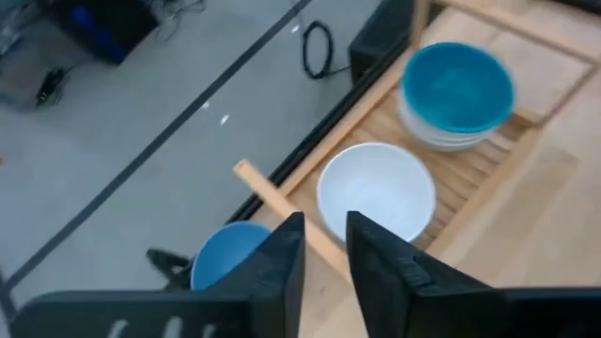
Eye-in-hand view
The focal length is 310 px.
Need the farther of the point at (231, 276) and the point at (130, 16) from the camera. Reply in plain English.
The point at (130, 16) lies farther out.
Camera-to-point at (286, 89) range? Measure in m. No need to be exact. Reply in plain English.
It's 1.7 m away.
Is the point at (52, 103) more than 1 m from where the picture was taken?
Yep
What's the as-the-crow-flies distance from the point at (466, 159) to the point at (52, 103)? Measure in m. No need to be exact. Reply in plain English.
Estimated: 2.6 m.
